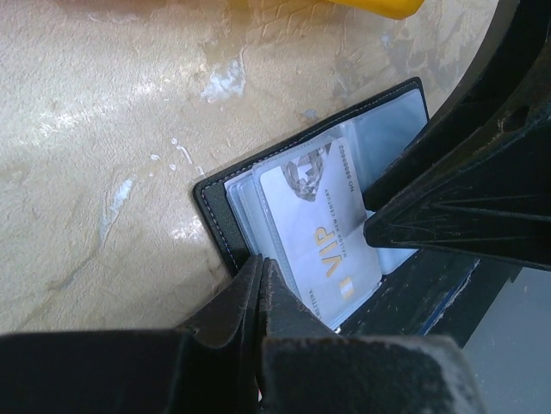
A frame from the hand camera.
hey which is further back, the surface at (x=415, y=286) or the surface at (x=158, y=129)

surface at (x=415, y=286)

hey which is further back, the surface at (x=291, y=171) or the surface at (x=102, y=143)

surface at (x=291, y=171)

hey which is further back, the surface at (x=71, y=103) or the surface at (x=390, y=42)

surface at (x=390, y=42)

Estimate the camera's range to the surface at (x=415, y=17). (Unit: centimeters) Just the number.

21.2

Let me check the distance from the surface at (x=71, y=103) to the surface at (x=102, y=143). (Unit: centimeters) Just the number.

1.6

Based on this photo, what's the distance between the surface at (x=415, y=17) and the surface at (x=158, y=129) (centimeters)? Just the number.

18.2

